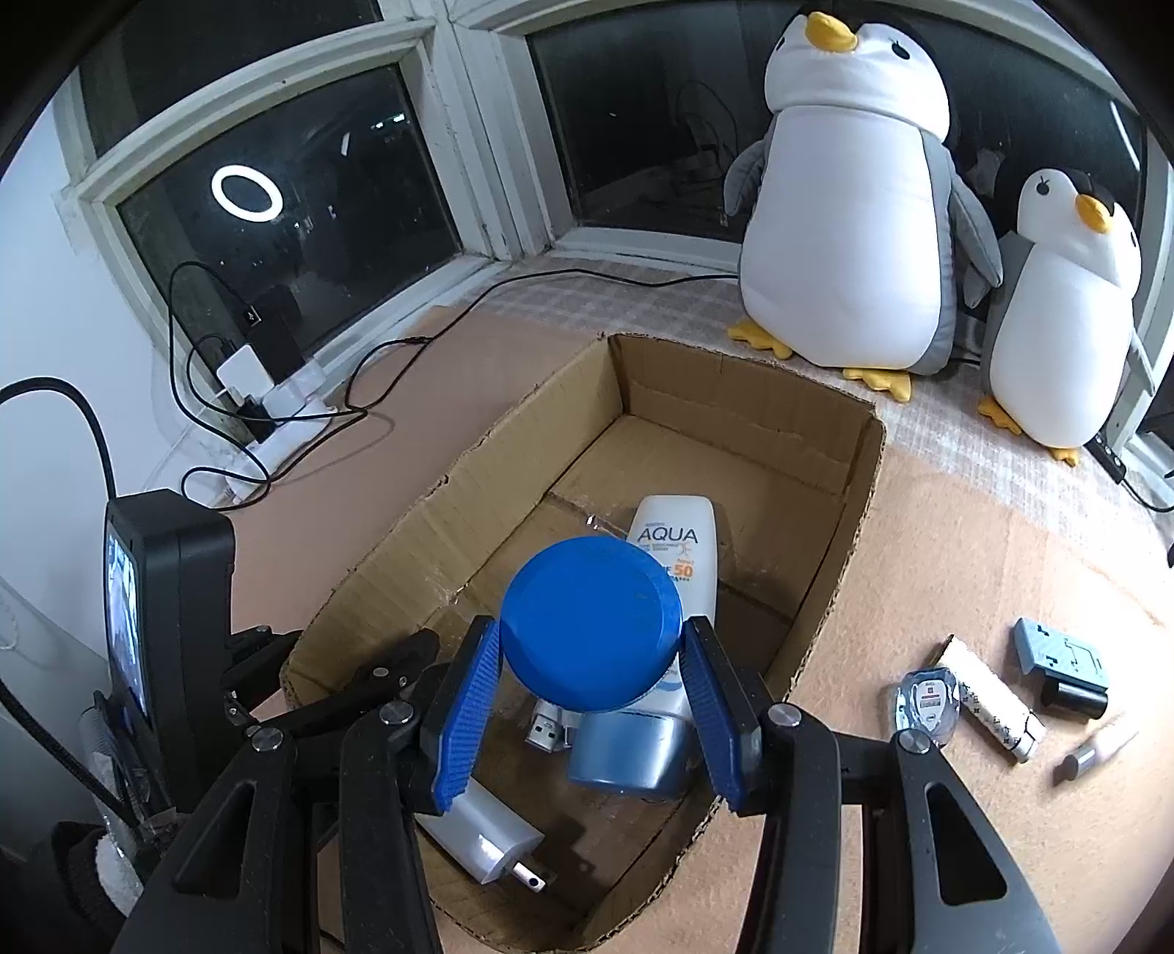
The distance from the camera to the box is 0.286 metres.
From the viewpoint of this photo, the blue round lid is 0.113 metres away.
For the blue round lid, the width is 0.047 metres.
